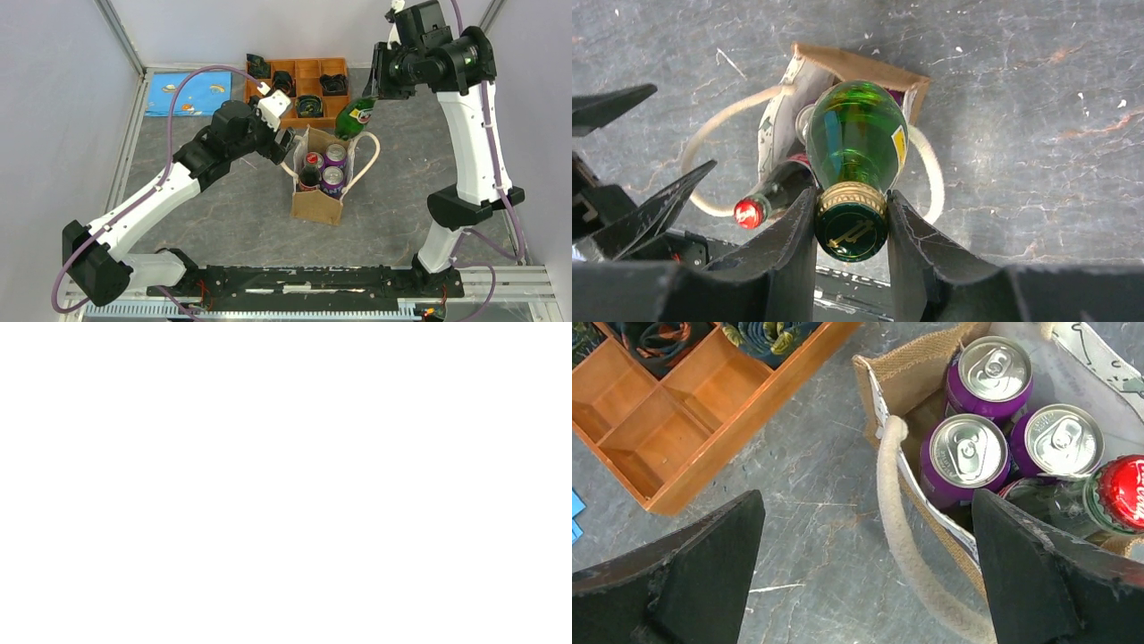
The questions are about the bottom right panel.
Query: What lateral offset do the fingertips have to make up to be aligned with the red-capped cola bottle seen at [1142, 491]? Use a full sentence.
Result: With respect to the gripper tips, the lateral displacement of the red-capped cola bottle seen at [1142, 491] is 0.095 meters to the right.
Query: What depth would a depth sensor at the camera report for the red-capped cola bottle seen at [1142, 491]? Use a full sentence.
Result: The distance from the camera to the red-capped cola bottle seen at [1142, 491] is 0.134 meters.
